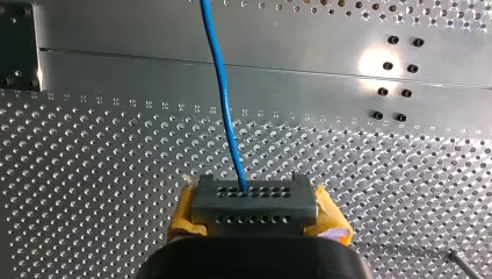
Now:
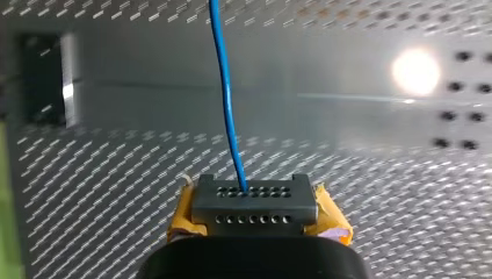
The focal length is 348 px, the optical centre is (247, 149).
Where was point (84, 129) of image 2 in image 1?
[53, 95]
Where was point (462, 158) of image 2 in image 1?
[395, 129]
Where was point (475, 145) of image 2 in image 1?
[405, 118]
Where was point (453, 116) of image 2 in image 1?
[386, 92]
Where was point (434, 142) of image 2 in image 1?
[371, 114]
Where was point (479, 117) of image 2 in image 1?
[407, 94]
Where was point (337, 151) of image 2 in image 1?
[289, 120]
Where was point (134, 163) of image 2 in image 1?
[104, 126]
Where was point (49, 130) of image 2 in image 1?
[22, 94]
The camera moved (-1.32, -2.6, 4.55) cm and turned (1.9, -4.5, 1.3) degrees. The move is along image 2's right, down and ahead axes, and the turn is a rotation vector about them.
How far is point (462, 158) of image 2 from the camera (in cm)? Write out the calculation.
Match in image 1: (395, 129)
Lens distortion: small
Without the rotation = (395, 129) rotated by (-1.9, 4.5, -1.3) degrees = (428, 136)
Shift in x = 428 − 462 = -34 px
Pixels from centre = 428 − 247 = 181 px
Depth = (focal length × move right − pixels from centre × move ahead) / shift = (348 × (-1.32) − 181 × 4.55) / (-34) = (-459.36 − 823.55) / (-34) = -1282.91 / (-34) = 37.7 cm
